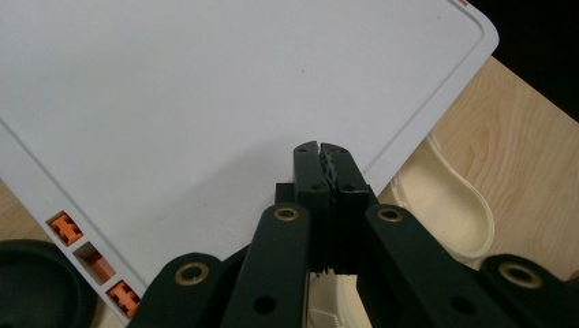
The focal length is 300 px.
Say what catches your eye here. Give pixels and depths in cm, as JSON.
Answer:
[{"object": "lid", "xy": [205, 103], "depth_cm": 12.1}]

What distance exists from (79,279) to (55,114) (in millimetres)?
159

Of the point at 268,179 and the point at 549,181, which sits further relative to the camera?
the point at 549,181

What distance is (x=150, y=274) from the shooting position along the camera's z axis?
90 millimetres

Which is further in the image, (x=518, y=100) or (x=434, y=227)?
(x=518, y=100)

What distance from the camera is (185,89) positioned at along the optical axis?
121 mm

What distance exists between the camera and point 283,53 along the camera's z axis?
140 millimetres

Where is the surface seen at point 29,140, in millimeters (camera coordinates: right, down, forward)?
(-87, -8, 98)

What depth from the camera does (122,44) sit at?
12.3 centimetres

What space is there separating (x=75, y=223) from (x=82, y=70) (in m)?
0.062

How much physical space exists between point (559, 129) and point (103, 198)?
1.883 ft

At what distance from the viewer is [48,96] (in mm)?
106

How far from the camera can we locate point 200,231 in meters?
0.099

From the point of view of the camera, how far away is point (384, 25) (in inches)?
6.45

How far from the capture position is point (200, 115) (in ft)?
0.386

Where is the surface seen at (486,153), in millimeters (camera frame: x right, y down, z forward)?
(254, -13, 379)

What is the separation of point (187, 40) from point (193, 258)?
4.18 inches
